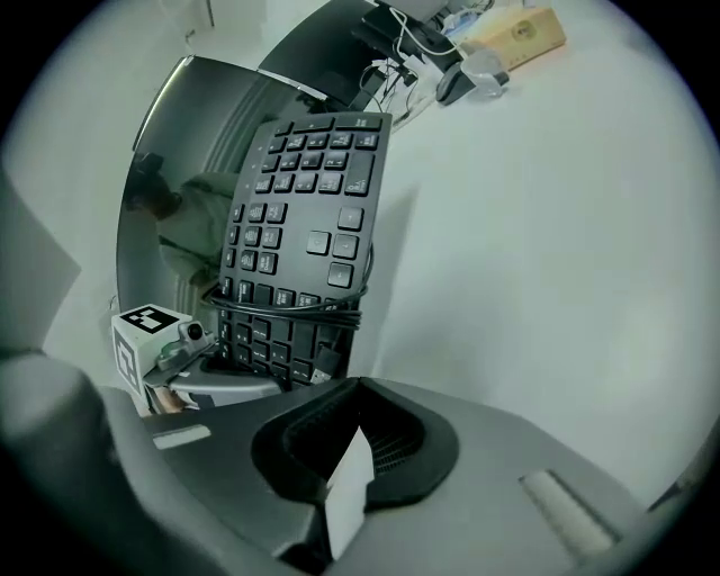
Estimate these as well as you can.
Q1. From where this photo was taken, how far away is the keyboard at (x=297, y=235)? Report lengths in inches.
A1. 4.4 inches

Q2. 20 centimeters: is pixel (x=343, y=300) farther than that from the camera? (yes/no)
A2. no

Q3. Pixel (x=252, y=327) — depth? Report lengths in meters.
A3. 0.121 meters

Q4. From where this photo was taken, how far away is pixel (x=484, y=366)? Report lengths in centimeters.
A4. 8.5 centimeters

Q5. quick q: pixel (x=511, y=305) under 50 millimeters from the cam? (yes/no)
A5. no

